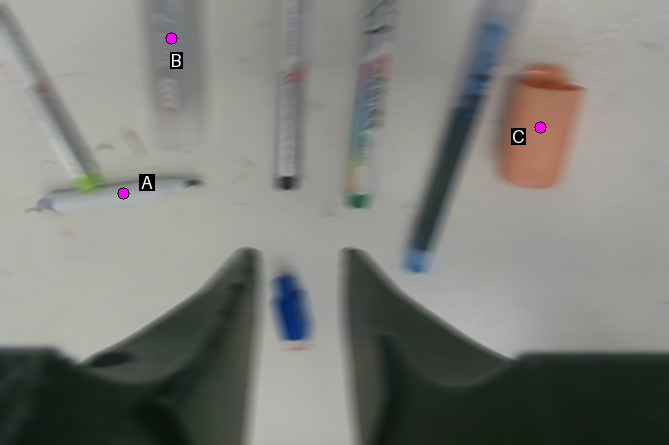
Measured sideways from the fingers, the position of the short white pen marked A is 8.9 cm left.
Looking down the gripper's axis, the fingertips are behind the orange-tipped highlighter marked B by 10.1 cm.
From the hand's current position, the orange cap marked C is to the right.
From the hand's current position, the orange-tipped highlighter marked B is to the left.
